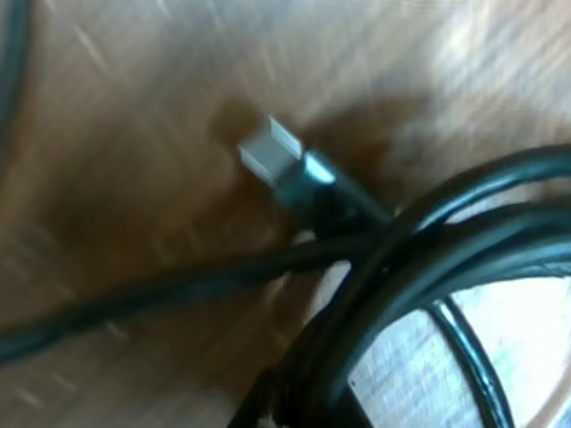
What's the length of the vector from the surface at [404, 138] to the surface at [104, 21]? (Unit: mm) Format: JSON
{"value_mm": 53}
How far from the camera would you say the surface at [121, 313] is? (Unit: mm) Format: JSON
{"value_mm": 102}
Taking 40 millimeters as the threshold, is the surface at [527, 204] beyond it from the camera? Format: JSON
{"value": true}
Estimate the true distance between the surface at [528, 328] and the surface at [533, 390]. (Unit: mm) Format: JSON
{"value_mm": 14}
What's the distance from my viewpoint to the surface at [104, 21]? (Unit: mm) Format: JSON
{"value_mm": 89}
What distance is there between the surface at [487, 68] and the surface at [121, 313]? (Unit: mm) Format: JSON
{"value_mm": 77}
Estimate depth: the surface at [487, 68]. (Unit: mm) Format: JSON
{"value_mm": 94}
